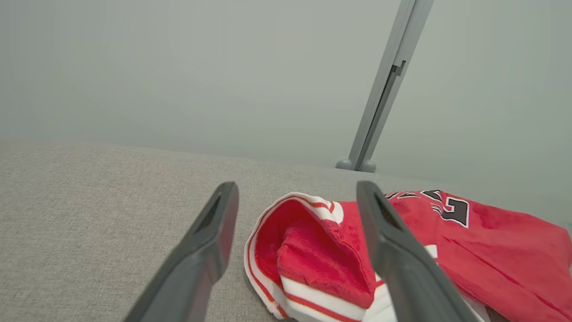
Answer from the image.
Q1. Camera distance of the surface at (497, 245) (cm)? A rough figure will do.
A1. Close to 26 cm.

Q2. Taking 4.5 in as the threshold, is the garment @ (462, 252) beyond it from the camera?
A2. Yes

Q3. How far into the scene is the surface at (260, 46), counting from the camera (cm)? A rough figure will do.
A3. 62 cm or so.

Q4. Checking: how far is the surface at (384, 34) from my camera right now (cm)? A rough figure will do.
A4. The depth is 62 cm.

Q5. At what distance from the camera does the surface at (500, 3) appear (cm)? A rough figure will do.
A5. The camera is 60 cm from the surface at (500, 3).

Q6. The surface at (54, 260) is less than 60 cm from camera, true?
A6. Yes

